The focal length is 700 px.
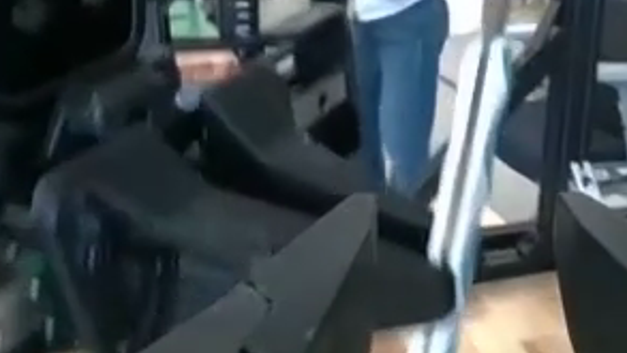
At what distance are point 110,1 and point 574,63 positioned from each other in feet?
1.628

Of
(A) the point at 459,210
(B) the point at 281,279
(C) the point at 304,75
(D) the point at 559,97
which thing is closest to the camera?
(B) the point at 281,279

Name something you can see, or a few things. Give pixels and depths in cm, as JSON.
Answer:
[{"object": "silver-handled spoon", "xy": [467, 178], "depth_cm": 14.3}]

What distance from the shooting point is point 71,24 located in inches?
6.98

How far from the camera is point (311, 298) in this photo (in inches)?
2.82

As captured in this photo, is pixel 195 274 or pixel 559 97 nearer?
pixel 195 274

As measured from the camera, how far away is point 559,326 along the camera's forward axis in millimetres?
584

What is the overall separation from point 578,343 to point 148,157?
0.347ft

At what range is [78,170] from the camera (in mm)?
155

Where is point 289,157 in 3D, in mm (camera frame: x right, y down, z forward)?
(-5, -5, 174)

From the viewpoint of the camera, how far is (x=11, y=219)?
0.555 feet

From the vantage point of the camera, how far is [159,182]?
0.159m

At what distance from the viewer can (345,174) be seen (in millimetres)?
171

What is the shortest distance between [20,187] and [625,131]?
1745mm

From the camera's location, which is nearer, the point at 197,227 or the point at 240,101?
the point at 197,227

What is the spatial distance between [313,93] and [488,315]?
16.73 inches

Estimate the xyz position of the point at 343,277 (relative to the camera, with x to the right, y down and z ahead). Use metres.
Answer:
(0.003, 0.011, 0.077)

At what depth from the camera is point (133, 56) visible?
0.650ft
